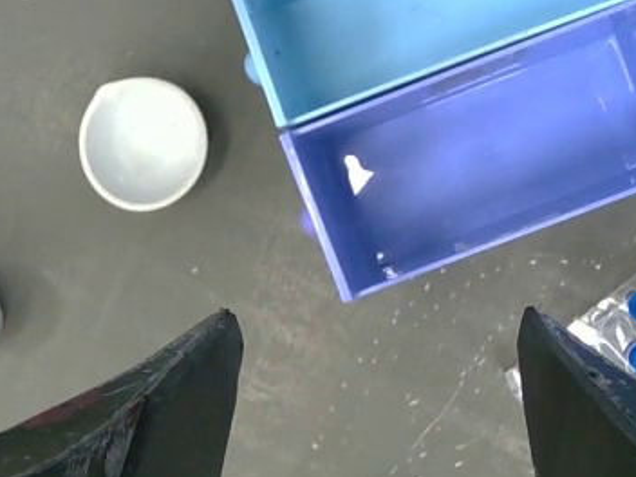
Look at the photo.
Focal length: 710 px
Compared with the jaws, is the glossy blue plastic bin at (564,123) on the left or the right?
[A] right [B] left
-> [A] right
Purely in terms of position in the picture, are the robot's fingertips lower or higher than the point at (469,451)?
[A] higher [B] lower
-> [A] higher
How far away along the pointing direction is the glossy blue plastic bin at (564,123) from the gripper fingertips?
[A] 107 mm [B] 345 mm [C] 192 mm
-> [C] 192 mm
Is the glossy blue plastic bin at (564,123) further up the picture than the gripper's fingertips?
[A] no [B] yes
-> [B] yes
